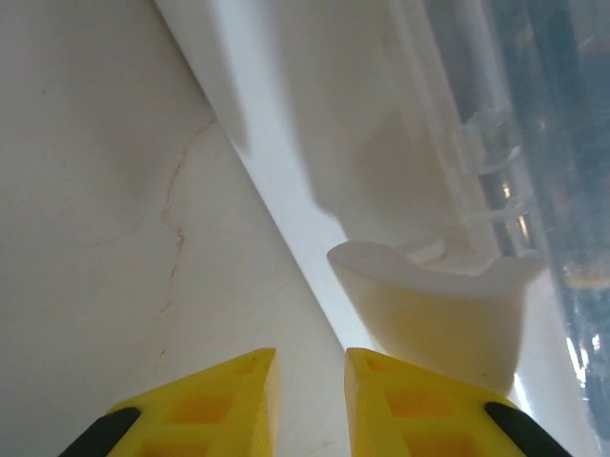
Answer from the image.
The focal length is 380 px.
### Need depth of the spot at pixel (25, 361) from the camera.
Approximately 3.1 in.

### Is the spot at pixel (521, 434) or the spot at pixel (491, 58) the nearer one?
The spot at pixel (521, 434).

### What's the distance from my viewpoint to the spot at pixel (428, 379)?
Approximately 2.9 in.

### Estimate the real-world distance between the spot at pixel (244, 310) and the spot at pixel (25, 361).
Approximately 2.3 in.

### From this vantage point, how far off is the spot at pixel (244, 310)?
Approximately 4.7 in.

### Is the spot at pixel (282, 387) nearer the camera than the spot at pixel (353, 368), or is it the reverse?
The spot at pixel (353, 368).

